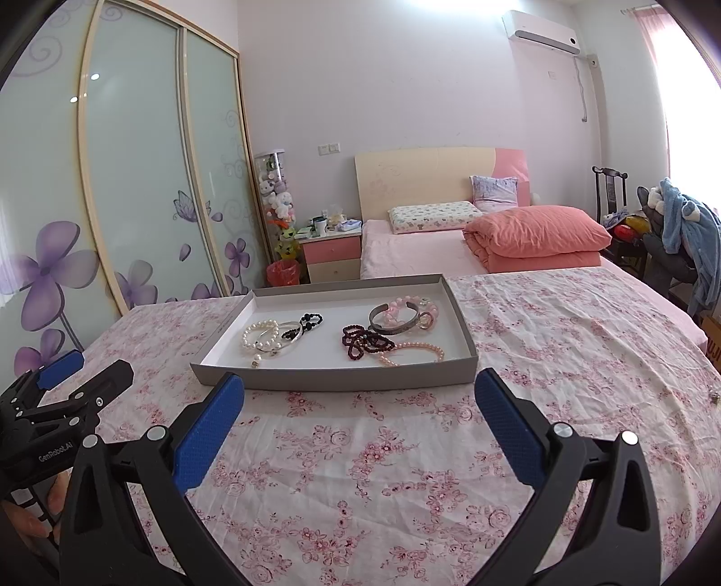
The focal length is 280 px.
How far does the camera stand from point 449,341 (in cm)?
32.4

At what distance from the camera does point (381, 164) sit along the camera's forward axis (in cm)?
203.4

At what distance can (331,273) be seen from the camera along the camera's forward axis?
213.4cm

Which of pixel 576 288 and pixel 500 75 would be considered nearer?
pixel 576 288

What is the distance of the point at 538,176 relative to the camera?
2.021 meters

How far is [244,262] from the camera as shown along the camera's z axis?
6.434 ft

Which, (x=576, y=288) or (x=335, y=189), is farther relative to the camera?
(x=335, y=189)

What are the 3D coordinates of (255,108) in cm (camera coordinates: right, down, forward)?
(-89.7, -157.9, 188.6)

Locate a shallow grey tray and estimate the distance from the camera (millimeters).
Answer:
(338,377), 262 millimeters

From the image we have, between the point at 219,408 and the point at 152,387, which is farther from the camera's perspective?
the point at 152,387

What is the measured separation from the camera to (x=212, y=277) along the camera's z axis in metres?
1.564

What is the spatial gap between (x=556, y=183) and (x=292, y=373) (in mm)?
2857

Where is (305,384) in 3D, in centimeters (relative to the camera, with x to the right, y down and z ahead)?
(-5.6, 9.5, 27.3)

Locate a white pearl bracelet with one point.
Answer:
(259, 336)

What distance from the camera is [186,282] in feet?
4.318

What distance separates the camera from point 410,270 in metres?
1.290

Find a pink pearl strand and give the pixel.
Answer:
[415,352]

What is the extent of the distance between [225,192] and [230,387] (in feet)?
6.545

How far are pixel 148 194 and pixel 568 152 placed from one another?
3289mm

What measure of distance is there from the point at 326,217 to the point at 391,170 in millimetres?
657
